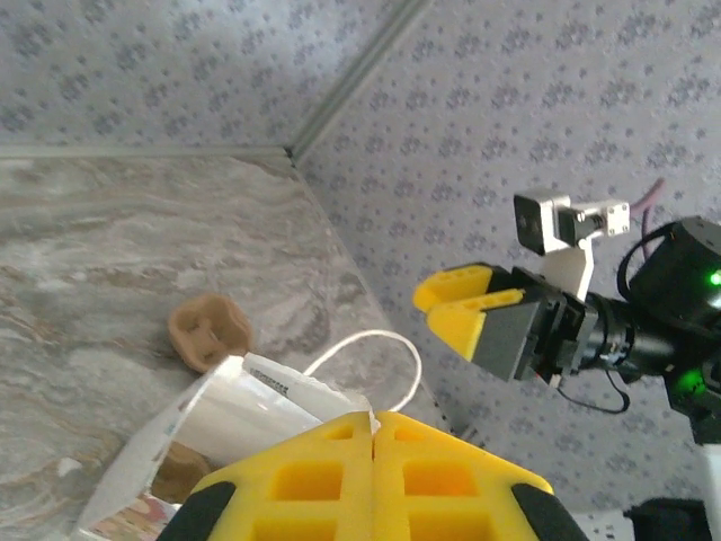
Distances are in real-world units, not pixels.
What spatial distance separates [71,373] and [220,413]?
0.222m

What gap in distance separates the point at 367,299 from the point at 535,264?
33.3 cm

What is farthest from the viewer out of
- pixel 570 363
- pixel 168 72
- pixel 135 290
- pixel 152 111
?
pixel 152 111

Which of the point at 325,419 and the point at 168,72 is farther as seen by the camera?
the point at 168,72

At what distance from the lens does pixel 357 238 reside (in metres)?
1.012

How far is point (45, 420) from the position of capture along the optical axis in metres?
0.475

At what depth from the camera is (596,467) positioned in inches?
30.73

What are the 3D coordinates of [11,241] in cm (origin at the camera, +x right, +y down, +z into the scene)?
(-44.1, -3.7, 54.4)

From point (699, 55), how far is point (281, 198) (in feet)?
2.336

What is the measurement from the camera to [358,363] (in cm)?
80.9

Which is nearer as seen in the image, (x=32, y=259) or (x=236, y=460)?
(x=236, y=460)

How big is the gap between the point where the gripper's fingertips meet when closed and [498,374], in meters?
0.221

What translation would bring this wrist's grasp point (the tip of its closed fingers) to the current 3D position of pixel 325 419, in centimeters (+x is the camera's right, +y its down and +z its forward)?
(-3.8, 9.8, 30.1)

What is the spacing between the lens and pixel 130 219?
26.15 inches

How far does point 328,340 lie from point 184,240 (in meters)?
0.296

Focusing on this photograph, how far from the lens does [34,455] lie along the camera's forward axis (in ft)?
1.493

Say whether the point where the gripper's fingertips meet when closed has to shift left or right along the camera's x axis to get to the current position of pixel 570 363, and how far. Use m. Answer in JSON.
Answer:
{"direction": "right", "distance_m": 0.134}

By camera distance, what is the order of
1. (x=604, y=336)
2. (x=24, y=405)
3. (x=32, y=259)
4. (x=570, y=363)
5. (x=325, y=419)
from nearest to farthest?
1. (x=570, y=363)
2. (x=604, y=336)
3. (x=325, y=419)
4. (x=24, y=405)
5. (x=32, y=259)

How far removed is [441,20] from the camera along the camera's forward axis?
0.789m

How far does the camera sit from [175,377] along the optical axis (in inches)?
23.11

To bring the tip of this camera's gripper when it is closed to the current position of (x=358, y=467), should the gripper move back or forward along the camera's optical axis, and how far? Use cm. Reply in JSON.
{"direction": "back", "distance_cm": 2.6}

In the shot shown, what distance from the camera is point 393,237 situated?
95.2 centimetres

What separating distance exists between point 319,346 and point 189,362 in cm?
25.6

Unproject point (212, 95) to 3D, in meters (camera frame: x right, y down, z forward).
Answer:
(-0.265, -0.303, 0.757)

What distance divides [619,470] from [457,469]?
868mm

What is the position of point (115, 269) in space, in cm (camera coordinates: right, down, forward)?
(-34.8, -0.2, 61.0)

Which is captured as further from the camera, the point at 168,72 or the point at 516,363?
the point at 168,72
